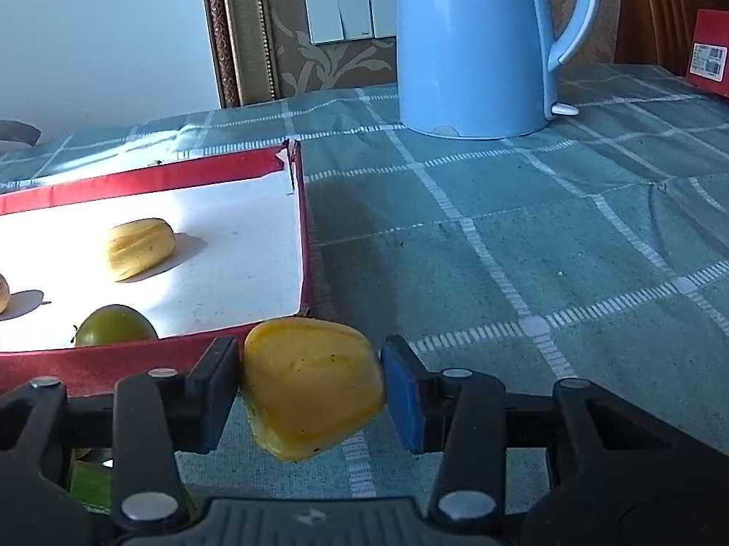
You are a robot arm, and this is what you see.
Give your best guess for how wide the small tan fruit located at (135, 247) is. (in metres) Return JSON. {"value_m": 0.03}
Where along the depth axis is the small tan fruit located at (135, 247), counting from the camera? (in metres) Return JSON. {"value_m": 0.29}
